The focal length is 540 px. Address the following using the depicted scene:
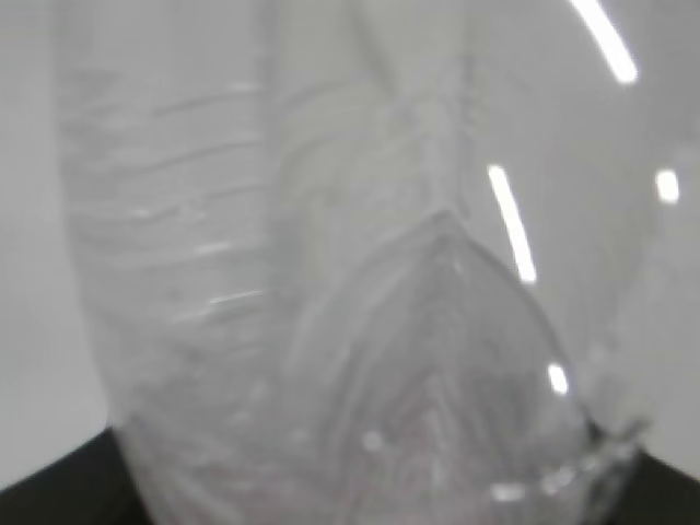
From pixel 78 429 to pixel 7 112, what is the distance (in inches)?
10.18

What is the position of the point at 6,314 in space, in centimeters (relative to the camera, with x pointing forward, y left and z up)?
(37.0, 23.7, -4.9)

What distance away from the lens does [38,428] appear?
410 millimetres

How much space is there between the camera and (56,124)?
1.271 feet

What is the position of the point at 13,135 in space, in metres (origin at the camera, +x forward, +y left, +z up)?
(0.357, 0.224, 0.071)

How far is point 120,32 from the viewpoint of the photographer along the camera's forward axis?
43.2cm

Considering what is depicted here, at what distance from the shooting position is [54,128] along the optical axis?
386 millimetres

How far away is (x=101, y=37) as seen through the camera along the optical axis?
41.6 cm

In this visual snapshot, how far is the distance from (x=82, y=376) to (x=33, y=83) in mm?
232

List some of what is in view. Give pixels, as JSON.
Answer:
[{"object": "bottle", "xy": [350, 284]}]

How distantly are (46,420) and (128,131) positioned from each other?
0.23m

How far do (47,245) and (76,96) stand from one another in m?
0.11

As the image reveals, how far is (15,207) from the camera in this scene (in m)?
0.37

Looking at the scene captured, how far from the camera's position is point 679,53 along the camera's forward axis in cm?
39.4

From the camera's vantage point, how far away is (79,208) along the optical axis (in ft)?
1.36
